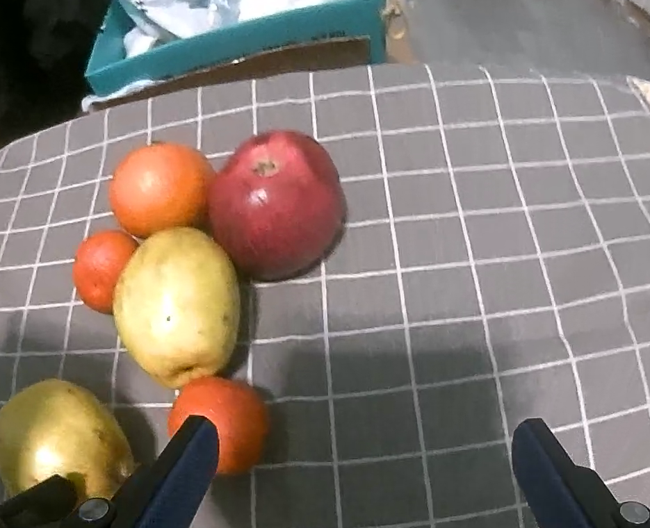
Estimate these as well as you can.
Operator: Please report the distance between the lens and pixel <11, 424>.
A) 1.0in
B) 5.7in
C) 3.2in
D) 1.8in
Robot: B
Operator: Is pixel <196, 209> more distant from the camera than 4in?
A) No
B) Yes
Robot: B
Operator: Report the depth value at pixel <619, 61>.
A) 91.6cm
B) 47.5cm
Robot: A
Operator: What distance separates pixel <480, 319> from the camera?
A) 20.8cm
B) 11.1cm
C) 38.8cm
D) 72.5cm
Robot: A
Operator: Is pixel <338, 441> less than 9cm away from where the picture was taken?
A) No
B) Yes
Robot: A
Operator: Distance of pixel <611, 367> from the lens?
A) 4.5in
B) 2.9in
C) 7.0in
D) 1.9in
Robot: C
